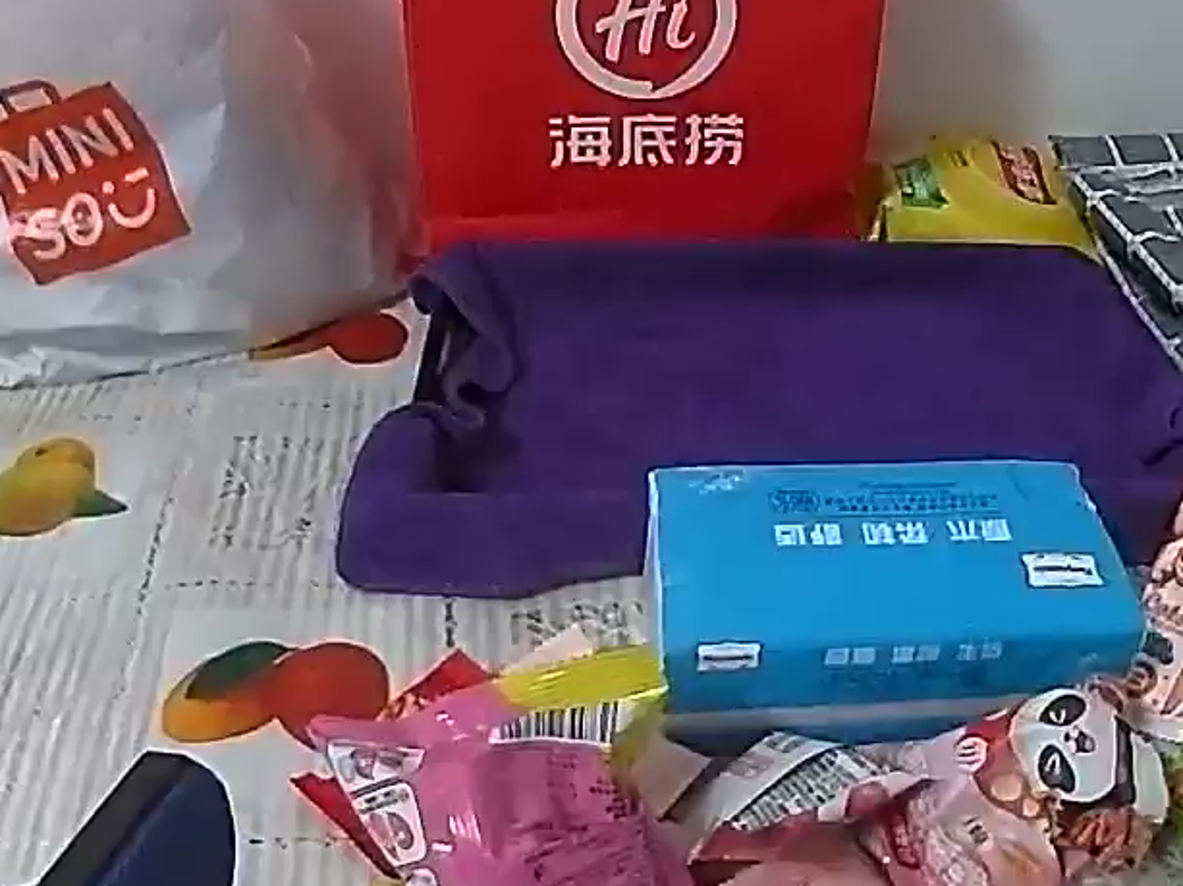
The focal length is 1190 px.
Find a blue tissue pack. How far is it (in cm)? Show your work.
Location: (821, 597)
Edge pixels: (651, 604), (1137, 596)
Apparent span = √((1137 − 651)² + (604 − 596)²) = 486 px
Actual span ≈ 15.5 cm
Depth = focal length × actual span ÷ apparent span = 1190 × 15.5 ÷ 486 = 38.0 cm
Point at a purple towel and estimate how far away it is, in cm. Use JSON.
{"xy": [574, 369], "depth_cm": 55.6}
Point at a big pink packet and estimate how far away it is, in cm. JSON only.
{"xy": [531, 840], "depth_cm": 28.5}
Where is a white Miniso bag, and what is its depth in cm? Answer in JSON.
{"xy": [58, 82], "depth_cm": 44.0}
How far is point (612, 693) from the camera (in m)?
0.30
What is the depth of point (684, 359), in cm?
56.6
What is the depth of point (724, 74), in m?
0.55
